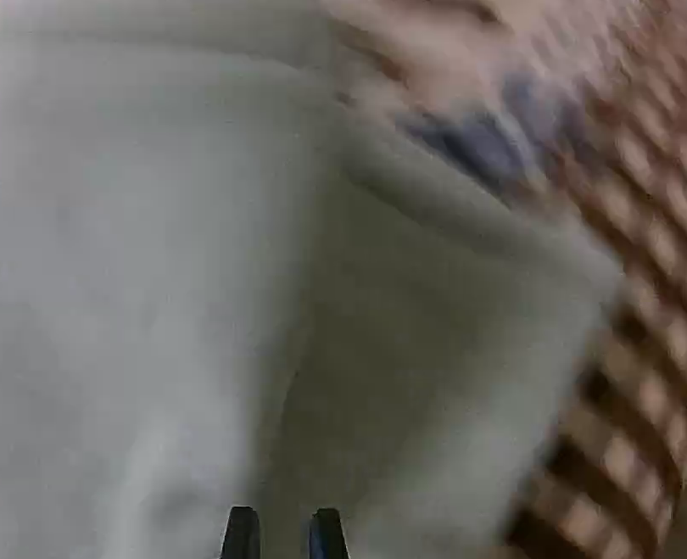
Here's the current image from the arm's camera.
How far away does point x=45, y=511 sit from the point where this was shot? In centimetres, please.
I'd say 14.4cm.

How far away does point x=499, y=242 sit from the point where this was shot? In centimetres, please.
I'd say 17.9cm.

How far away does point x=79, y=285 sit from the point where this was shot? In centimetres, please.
I'd say 15.9cm.

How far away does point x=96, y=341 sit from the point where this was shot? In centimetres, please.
I'd say 15.5cm.

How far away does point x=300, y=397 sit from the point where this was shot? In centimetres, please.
I'd say 14.9cm.

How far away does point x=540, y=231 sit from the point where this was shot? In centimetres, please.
I'd say 18.4cm.

